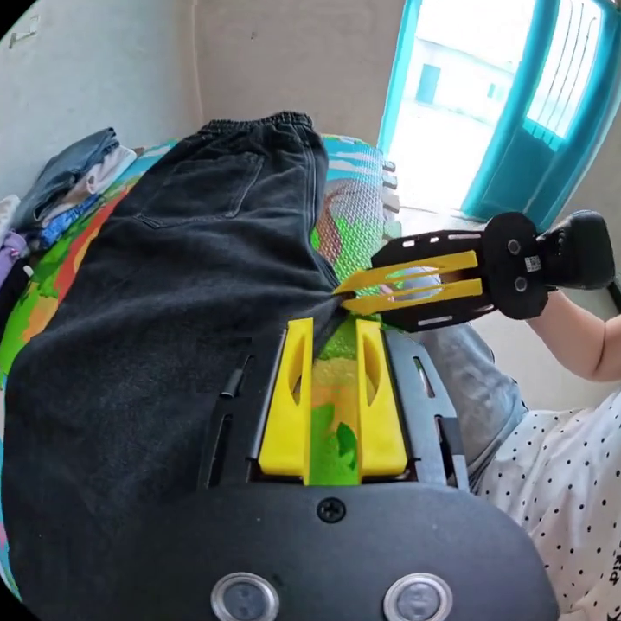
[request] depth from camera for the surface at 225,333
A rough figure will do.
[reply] In camera coordinates, the surface at 225,333 has a depth of 20 cm.
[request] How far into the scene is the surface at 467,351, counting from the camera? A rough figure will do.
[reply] From the lens, the surface at 467,351 is about 33 cm away.
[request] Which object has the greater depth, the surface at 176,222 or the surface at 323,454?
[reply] Out of the surface at 176,222 and the surface at 323,454, the one further from the camera is the surface at 176,222.
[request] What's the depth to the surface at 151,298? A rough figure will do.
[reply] Looking through the camera, the surface at 151,298 is about 21 cm away.
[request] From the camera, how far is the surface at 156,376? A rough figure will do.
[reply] From the lens, the surface at 156,376 is about 18 cm away.
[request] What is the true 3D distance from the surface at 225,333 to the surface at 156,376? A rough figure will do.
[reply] As the crow flies, the surface at 225,333 to the surface at 156,376 is 7 cm.
